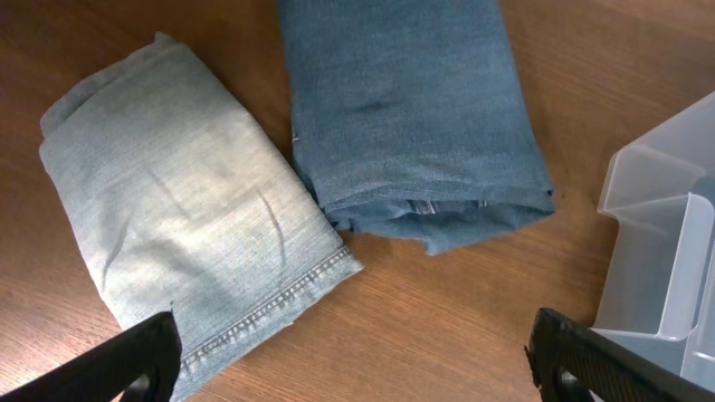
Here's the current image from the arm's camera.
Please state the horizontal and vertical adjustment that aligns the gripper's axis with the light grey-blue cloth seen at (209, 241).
left by 10.9 centimetres; down by 7.1 centimetres

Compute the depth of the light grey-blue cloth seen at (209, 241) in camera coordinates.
approximately 26.6 centimetres

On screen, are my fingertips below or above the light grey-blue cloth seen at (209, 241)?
below

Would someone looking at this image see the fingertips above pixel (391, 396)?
yes

